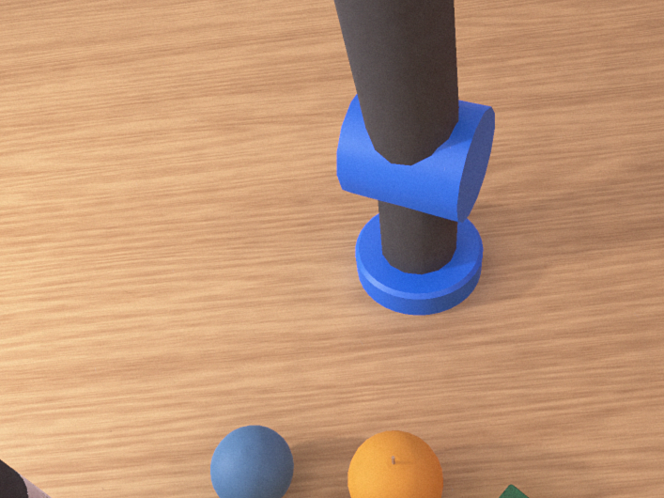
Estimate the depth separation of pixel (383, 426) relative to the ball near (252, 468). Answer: 0.076 meters
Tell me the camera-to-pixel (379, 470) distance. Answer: 0.463 meters
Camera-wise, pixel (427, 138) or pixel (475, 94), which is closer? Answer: Pixel (427, 138)
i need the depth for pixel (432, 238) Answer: 0.577 meters
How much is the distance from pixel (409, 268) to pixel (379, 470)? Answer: 0.210 meters
